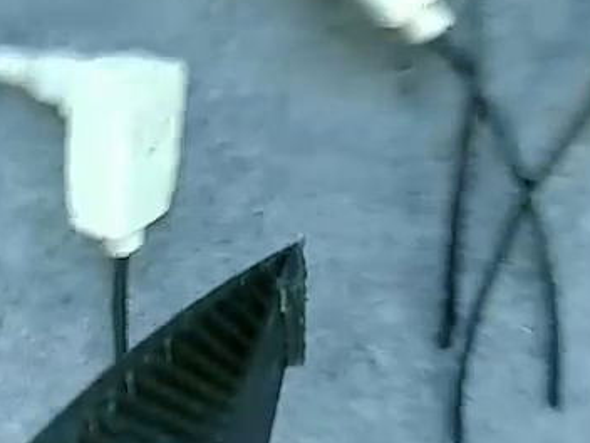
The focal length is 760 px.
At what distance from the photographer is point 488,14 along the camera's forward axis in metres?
0.203

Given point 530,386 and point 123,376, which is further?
point 530,386

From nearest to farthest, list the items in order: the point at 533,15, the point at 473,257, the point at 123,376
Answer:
1. the point at 123,376
2. the point at 533,15
3. the point at 473,257

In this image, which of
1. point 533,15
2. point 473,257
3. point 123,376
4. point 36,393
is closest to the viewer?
point 123,376

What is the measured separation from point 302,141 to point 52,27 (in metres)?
0.081

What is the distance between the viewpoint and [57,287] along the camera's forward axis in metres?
0.257

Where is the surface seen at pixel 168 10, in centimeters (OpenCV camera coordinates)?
(-3.7, -6.1, 21.9)

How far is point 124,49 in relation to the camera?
0.739 feet

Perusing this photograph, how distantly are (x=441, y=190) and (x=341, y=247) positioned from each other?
36 millimetres

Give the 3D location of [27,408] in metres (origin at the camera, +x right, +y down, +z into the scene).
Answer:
(-0.092, 0.064, 0.275)

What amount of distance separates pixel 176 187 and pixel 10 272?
0.066m

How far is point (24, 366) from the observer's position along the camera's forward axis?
26.9cm

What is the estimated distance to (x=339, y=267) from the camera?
0.237 meters

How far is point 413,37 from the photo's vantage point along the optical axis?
0.193m

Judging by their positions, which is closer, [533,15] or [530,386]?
[533,15]

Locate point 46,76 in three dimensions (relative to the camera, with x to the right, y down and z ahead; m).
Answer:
(-0.069, -0.041, 0.214)

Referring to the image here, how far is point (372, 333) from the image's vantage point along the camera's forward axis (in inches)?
9.55

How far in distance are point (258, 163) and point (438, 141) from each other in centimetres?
5.4

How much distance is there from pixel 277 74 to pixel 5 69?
8.0 cm

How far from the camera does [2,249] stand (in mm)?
255

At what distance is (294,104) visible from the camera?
222 millimetres

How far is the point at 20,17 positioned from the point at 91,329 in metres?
0.102

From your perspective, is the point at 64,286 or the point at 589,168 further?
the point at 64,286
